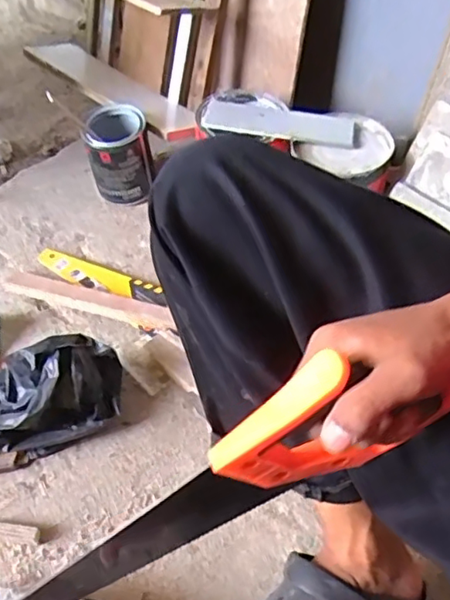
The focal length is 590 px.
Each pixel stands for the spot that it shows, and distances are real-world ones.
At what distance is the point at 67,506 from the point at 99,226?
52.0 centimetres

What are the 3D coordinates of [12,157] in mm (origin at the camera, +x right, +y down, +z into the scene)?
(-426, -277, 1224)

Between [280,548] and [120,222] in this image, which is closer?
[280,548]

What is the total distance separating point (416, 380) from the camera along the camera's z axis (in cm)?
30.2

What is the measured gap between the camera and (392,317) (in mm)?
349

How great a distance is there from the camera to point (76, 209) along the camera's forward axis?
3.527 feet

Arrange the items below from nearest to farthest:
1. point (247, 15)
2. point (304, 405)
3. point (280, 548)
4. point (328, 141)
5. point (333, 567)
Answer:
point (304, 405), point (333, 567), point (280, 548), point (328, 141), point (247, 15)

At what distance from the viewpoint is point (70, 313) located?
90.9 cm

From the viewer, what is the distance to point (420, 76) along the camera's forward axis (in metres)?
1.074

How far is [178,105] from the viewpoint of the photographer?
1.178m

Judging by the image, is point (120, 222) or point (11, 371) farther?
point (120, 222)

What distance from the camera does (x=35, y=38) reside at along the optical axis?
1597 mm

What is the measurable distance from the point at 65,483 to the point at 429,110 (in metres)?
0.770

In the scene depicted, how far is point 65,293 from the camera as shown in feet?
3.019

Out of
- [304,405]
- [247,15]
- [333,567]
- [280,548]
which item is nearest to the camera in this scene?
[304,405]

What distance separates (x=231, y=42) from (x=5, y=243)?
534mm

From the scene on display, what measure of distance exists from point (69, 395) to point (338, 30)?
78.7cm

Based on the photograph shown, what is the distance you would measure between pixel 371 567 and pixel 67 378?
41.9 centimetres

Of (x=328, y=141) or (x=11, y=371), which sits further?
(x=328, y=141)

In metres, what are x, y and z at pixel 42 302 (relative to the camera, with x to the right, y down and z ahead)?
(-0.288, 0.007, 0.928)

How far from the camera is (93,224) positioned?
1057mm

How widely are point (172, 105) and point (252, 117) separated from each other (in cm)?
24.3

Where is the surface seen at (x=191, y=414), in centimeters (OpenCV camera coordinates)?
(-4.8, 15.9, 79.9)
